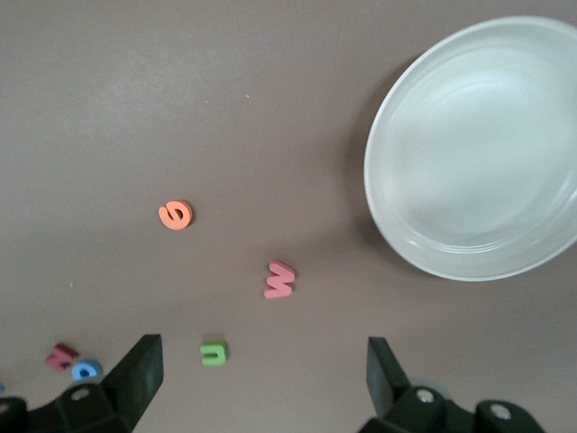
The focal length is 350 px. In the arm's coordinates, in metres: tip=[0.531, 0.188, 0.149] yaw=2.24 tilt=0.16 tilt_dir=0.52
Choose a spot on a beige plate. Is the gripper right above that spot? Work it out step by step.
Beige plate: pixel (479, 153)
Where the gripper would land: (280, 238)
Gap right in the picture ≈ 0.164 m
Gap up in the picture ≈ 0.075 m
Picture right, in the arm's axes = (cos(yaw), sin(yaw)) = (cos(2.24), sin(2.24)) = (-0.620, 0.784)
Picture up, in the arm's axes = (-sin(yaw), cos(yaw)) = (-0.784, -0.620)
Move = gap right × picture right + gap up × picture up = 0.164 × (-0.620, 0.784) + 0.075 × (-0.784, -0.620) = (-0.160, 0.082) m
New position = tip + move = (0.531, 0.188) + (-0.160, 0.082) = (0.371, 0.270) m
Length of the move = √((-0.160)² + 0.082²) = 0.180 m
Lined up (within 0.02 m)? 0.180 ≥ 0.02, so no
